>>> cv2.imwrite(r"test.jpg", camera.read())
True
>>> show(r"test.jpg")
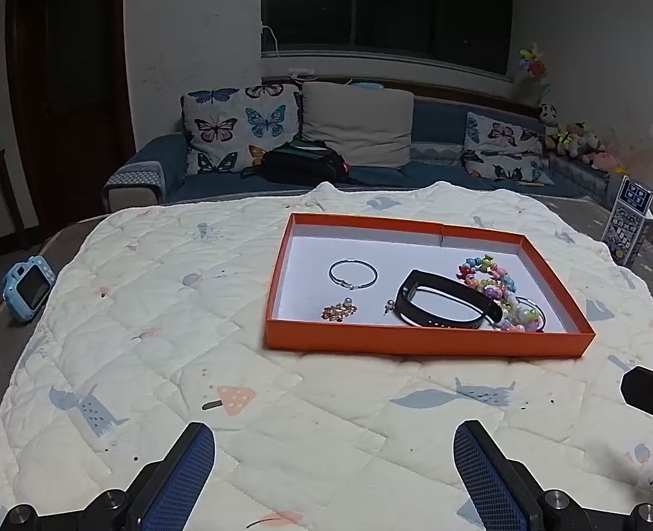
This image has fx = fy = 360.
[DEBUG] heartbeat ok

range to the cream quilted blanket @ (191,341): 284 mm
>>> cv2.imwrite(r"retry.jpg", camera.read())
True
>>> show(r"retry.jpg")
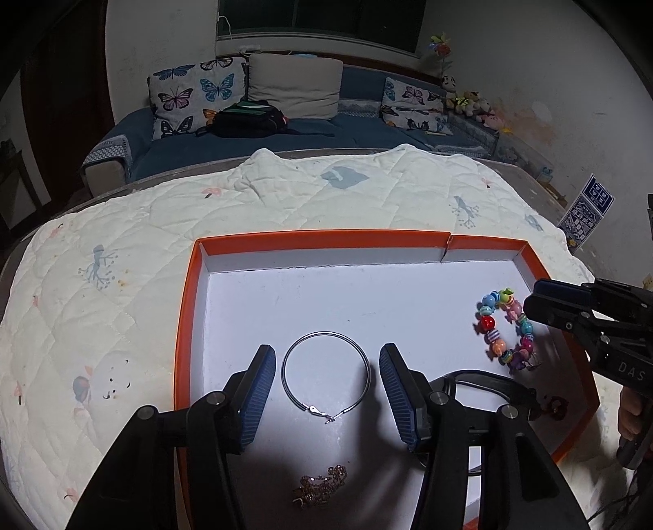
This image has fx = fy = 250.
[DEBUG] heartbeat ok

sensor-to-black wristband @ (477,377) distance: 126 mm
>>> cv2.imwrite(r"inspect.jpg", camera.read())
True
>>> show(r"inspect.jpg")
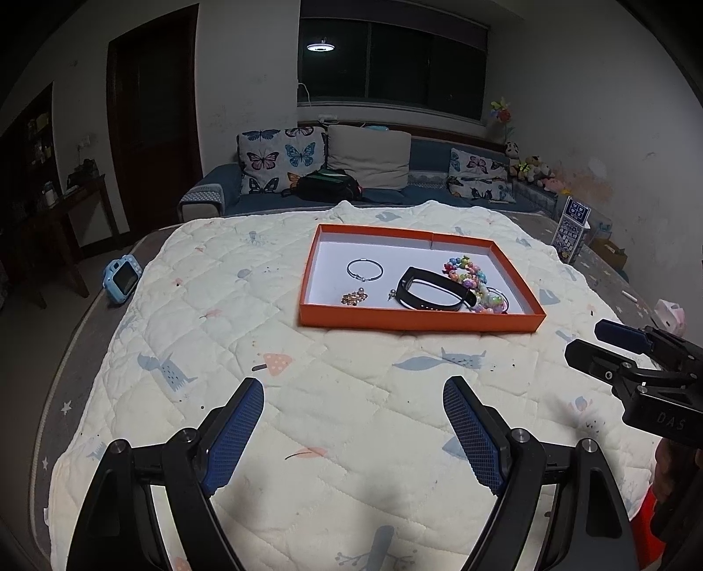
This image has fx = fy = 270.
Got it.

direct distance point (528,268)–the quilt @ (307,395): 422 mm
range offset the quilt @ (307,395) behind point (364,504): 68 mm
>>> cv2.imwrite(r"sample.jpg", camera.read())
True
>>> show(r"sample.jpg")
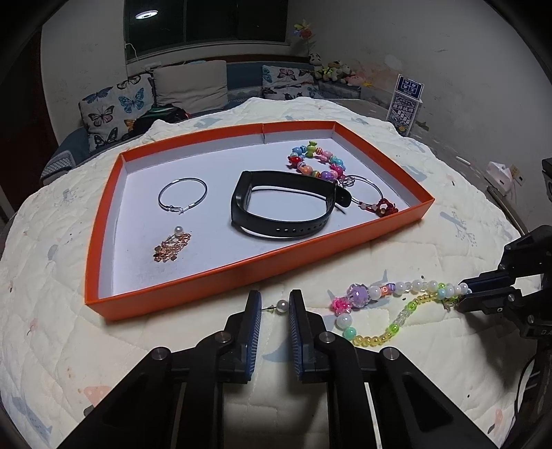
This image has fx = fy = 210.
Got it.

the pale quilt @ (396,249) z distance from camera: 163 mm
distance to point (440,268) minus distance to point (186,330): 40 mm
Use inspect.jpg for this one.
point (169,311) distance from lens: 293 mm
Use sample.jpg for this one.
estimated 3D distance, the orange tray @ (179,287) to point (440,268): 206 mm
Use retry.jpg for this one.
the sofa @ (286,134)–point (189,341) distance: 1285 mm
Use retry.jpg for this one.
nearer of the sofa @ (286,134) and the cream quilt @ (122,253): the cream quilt
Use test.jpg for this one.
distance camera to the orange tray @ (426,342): 268 mm
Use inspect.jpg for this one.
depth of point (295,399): 220 mm
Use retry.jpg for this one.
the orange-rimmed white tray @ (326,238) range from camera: 160 mm
